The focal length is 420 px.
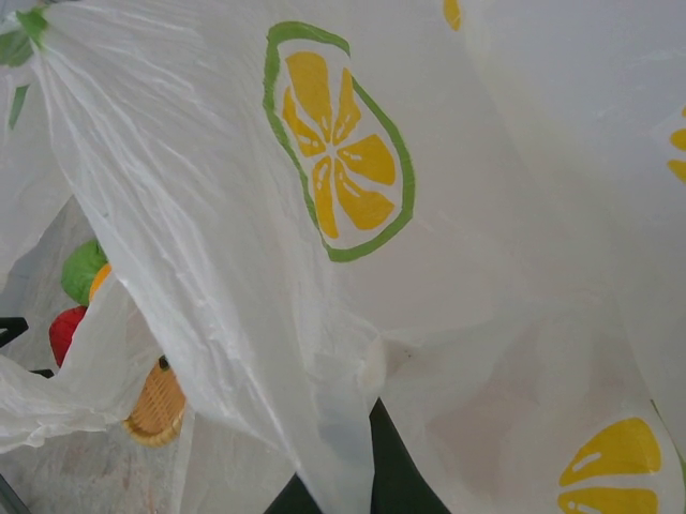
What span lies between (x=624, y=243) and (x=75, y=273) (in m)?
0.40

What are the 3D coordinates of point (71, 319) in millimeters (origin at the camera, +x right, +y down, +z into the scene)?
(-242, 55, 364)

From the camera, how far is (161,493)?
345 millimetres

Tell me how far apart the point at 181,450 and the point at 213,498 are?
2.03 inches

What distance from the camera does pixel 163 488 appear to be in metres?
0.35

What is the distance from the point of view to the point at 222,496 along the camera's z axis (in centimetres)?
30.6

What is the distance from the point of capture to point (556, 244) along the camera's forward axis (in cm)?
22.3

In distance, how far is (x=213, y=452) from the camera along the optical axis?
32.0 cm

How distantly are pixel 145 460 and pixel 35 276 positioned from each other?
1.354 ft

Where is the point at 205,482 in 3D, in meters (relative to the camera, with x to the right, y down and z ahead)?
(-0.109, 0.173, 0.319)

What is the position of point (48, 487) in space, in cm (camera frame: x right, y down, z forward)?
(-32.7, 25.2, 45.5)

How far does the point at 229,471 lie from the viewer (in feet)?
1.01

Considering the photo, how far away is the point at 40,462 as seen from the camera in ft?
1.57

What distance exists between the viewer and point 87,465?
0.42m

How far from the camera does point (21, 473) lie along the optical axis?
19.67 inches
